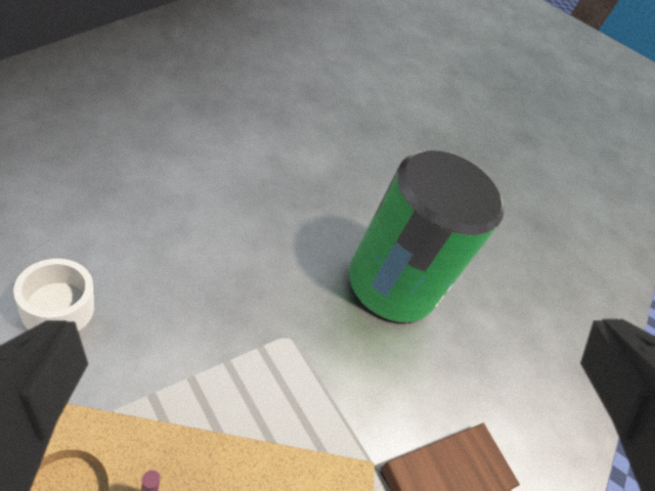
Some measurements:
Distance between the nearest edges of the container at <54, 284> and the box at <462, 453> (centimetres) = 20
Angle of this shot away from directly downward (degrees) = 43
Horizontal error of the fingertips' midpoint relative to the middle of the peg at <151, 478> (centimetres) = 4
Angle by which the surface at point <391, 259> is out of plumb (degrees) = 0
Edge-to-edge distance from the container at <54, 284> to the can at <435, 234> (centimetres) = 18
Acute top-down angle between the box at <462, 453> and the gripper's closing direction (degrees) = 25
